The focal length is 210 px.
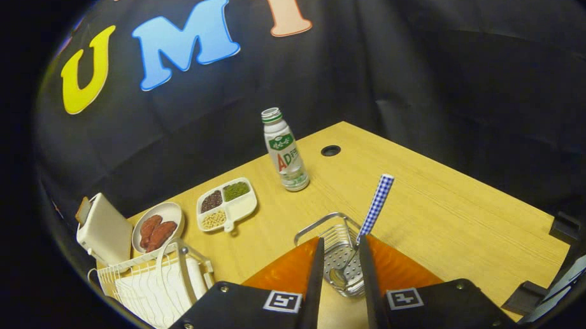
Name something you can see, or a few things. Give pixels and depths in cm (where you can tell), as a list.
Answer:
- bench (438, 206): 29.6 cm
- dish rack (151, 286)
- wire basket (336, 251)
- spoon (367, 225)
- bottle (285, 150): 39.5 cm

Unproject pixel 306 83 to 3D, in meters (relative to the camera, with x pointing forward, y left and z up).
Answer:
(0.734, -0.037, 0.348)

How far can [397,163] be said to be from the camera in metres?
0.433

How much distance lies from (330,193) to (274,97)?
473 millimetres

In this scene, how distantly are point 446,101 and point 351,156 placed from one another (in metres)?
0.426

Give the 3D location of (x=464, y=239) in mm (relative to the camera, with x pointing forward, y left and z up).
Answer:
(220, -254, -142)

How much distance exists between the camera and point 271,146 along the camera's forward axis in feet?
1.292

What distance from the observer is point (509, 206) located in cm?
21.4

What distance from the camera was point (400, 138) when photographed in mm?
794

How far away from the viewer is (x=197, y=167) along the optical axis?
69.3 centimetres

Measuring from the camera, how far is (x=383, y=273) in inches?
3.43

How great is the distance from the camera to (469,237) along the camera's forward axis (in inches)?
8.59

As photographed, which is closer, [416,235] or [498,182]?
[416,235]

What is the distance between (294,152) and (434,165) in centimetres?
31.0

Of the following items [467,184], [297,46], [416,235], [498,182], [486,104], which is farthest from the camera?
[297,46]

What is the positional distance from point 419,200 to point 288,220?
0.251 m

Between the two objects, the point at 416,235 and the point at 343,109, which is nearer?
the point at 416,235

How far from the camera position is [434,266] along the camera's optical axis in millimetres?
211
